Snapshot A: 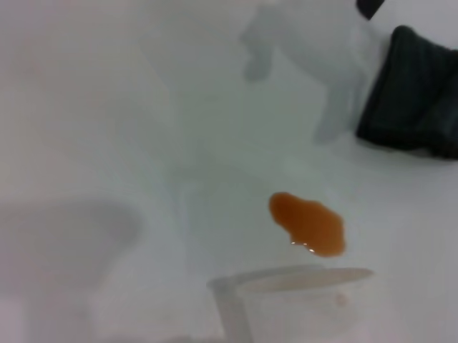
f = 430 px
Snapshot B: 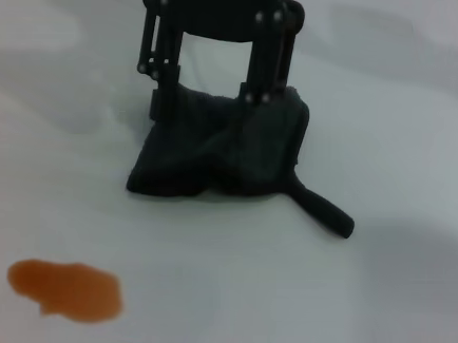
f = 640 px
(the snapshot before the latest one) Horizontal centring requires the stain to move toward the left.
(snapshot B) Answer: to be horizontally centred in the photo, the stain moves right.
